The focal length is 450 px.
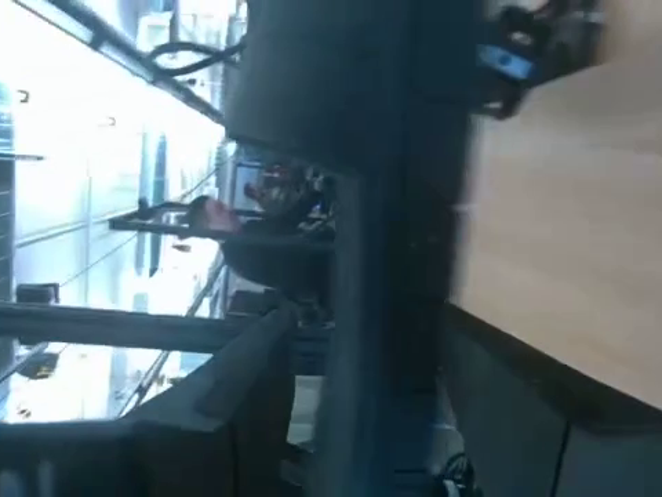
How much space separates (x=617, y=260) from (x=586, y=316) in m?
0.039

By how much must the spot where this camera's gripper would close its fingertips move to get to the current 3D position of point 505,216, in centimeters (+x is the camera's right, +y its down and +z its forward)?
(13.1, -4.5, 25.4)

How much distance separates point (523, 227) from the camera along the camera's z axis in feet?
1.103

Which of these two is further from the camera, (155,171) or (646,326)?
(155,171)

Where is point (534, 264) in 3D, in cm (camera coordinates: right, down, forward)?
(14.6, 1.1, 31.8)

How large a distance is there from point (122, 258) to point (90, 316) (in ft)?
12.254

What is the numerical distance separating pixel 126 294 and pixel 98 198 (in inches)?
34.68

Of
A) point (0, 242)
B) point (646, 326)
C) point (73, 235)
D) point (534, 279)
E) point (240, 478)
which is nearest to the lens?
point (240, 478)

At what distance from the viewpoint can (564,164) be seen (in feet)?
0.955

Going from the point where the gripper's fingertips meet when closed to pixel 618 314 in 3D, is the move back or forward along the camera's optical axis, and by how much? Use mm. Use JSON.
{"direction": "forward", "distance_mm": 126}

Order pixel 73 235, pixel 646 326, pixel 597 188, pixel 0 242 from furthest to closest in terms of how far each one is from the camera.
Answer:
pixel 73 235 > pixel 0 242 > pixel 597 188 > pixel 646 326

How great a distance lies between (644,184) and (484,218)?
0.584 feet

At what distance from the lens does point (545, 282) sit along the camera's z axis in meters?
0.303

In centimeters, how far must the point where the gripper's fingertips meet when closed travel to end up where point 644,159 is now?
20.1

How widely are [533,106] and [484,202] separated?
0.313 feet

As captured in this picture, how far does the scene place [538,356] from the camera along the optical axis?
0.245 ft

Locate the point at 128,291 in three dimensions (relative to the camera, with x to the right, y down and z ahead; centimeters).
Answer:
(-179.1, 38.4, 396.1)

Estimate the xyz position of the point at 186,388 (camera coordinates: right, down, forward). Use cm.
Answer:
(-2.1, 2.0, 6.4)

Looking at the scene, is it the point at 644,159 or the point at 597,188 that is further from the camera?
the point at 597,188

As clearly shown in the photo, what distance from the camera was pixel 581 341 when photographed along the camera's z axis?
26.2cm

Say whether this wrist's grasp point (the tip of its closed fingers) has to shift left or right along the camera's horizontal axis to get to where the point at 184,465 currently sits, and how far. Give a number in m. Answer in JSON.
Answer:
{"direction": "left", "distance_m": 0.025}

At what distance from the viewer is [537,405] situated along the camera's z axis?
0.063m

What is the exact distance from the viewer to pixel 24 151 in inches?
93.78

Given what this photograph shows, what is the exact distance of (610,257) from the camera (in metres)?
0.244

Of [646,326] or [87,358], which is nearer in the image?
[646,326]

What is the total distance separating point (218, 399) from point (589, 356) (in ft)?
0.841

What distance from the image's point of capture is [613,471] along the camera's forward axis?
49mm
